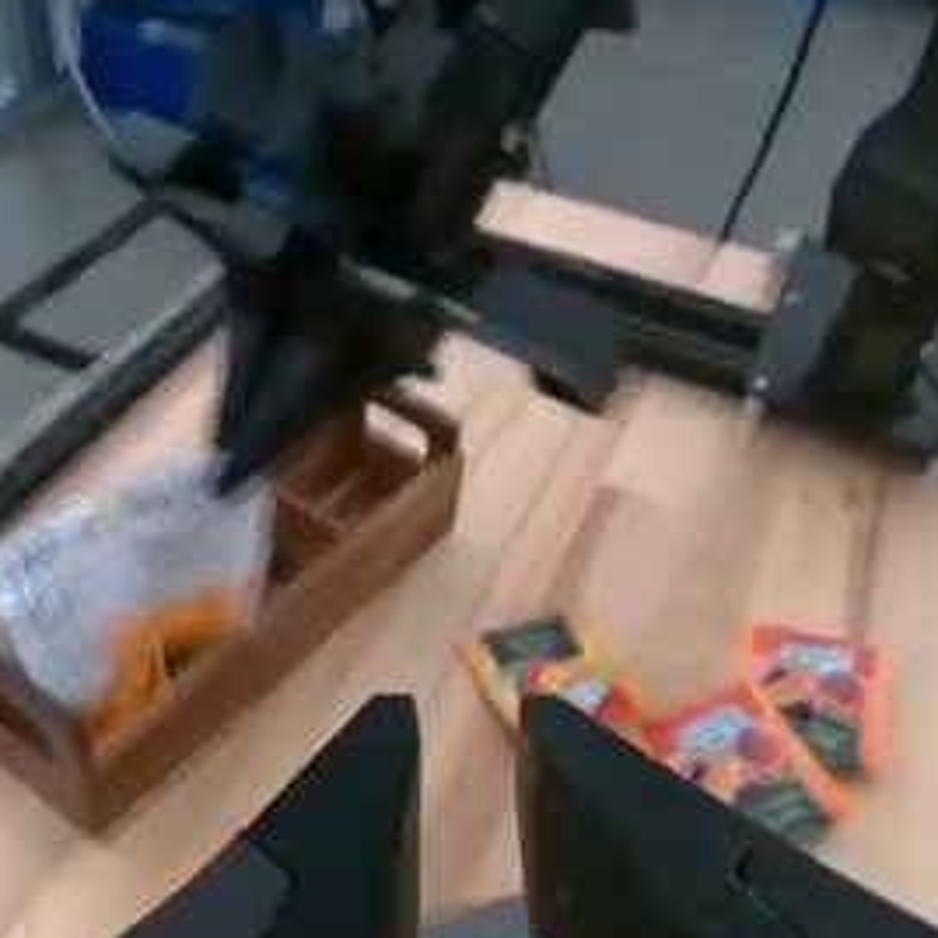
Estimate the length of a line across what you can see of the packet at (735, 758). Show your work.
Real size ≈ 7.3 cm
Endpoints: (690, 705), (806, 840)
Size in the image = sqrt((806 - 690)^2 + (840 - 705)^2) = 178 px
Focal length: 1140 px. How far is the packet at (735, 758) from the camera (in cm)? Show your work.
Depth = focal length * real size / size in the image = 1140 * 7.3 / 178 = 46.8 cm
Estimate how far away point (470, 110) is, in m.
0.329
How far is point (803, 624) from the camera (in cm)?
54.7
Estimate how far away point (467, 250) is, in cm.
35.4
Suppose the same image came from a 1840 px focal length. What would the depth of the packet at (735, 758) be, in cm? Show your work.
Depth = focal length * real size / size in the image = 1840 * 7.3 / 178 = 75.5 cm
